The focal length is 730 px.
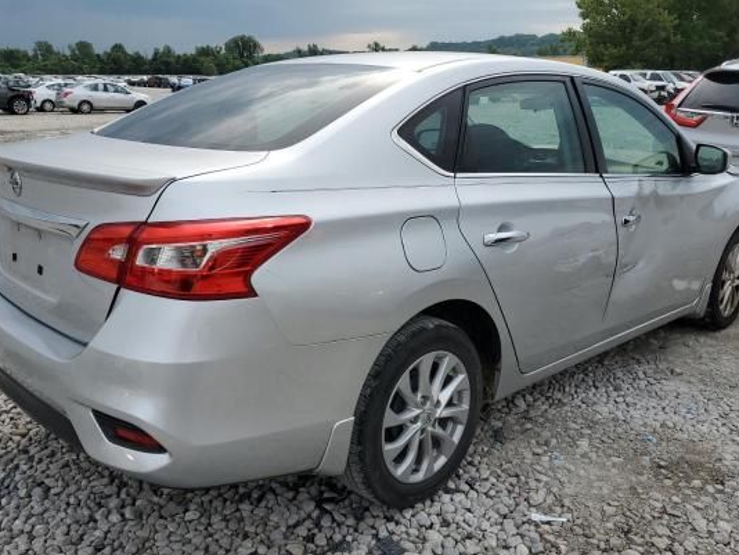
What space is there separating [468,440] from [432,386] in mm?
371

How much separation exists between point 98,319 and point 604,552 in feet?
6.06

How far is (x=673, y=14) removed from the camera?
58.7m

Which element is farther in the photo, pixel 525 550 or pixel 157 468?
pixel 525 550

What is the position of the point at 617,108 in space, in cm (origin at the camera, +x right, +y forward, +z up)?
(122, 364, 83)

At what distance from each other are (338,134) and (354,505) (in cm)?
137

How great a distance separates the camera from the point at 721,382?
396 centimetres

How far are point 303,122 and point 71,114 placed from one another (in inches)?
1232

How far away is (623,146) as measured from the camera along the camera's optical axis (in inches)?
141

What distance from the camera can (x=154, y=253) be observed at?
1980 mm

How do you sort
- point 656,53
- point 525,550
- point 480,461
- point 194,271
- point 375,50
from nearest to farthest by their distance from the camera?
1. point 194,271
2. point 525,550
3. point 480,461
4. point 375,50
5. point 656,53

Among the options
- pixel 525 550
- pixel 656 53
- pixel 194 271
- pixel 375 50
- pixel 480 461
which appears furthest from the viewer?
pixel 656 53

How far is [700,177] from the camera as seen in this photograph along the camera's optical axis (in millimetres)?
4055

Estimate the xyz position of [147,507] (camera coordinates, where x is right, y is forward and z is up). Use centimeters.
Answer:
(-83, 268, -86)

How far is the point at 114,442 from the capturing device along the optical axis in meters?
2.08

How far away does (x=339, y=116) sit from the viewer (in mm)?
2470

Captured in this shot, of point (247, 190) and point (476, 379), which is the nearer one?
point (247, 190)

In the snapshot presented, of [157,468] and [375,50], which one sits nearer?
[157,468]

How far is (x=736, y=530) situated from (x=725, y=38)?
222 ft

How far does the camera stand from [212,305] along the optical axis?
1.97m

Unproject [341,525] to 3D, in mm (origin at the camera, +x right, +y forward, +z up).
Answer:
(-103, 2618, -895)

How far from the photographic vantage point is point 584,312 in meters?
3.24

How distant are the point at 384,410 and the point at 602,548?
92 centimetres
